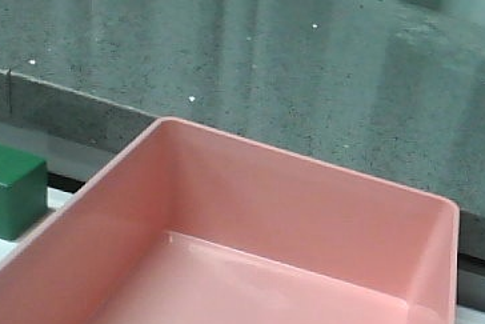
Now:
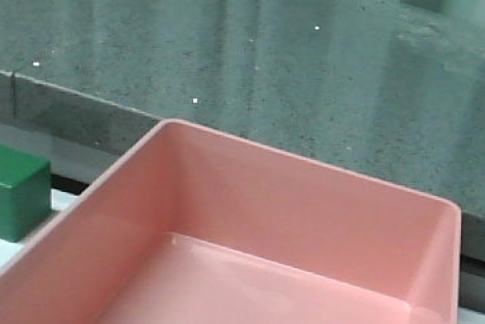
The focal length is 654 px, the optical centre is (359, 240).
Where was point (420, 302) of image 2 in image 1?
[418, 300]
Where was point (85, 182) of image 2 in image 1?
[81, 180]
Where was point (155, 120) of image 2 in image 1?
[151, 118]
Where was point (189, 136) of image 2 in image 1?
[186, 134]
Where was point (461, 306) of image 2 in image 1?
[459, 304]
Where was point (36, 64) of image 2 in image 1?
[32, 62]
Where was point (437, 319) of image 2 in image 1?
[435, 317]
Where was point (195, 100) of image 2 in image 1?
[192, 98]
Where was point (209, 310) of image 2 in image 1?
[207, 308]
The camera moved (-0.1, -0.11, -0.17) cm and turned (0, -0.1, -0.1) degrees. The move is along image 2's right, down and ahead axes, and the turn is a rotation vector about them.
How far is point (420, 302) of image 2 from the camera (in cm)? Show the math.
Same point in image 1: (418, 300)
Lens distortion: small
With the camera's turn undone = (418, 300) rotated by (0, 0.1, 0.1) degrees = (419, 300)
Disparity in y = 300 − 302 = -2 px, too small to triangulate
Estimated depth ≈ 51.7 cm
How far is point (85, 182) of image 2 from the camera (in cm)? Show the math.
Same point in image 1: (81, 180)
Lens distortion: small
With the camera's turn undone = (81, 180) rotated by (0, 0.1, 0.1) degrees = (82, 180)
Disparity in x = 82 − 85 = -3 px, too small to triangulate
Estimated depth ≈ 56.9 cm
